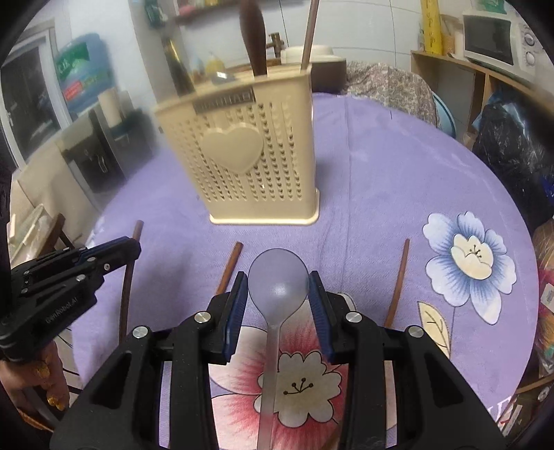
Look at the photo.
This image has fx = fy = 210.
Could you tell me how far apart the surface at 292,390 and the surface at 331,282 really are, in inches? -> Around 3.9 in, point to point.
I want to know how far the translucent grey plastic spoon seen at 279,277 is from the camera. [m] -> It's roughly 0.115 m from the lens.
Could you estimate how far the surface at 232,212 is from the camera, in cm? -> 24.1 cm.
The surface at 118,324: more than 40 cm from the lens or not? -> No.
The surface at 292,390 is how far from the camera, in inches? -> Looks like 4.8 in.
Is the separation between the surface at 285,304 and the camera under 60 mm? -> No.
